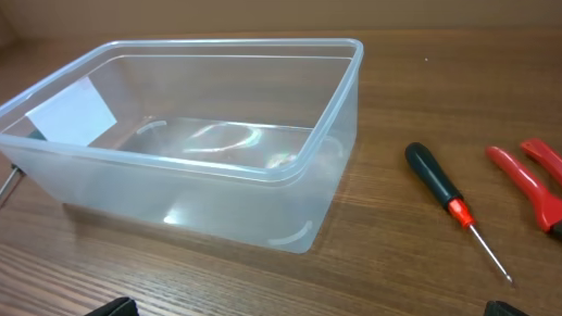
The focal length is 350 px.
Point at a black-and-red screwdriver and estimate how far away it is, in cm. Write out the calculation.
Position in the image: (422, 162)
Endpoints: (409, 144), (511, 284)
Apparent size = √((511 − 409)² + (284 − 144)²) = 173 px
Actual size ≈ 14.2 cm
Depth = focal length × actual size / apparent size = 350 × 14.2 / 173 = 28.7 cm
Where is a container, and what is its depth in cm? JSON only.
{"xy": [183, 134], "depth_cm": 42.7}
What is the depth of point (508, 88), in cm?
39.9
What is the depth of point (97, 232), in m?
0.329
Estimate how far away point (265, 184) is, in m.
0.205
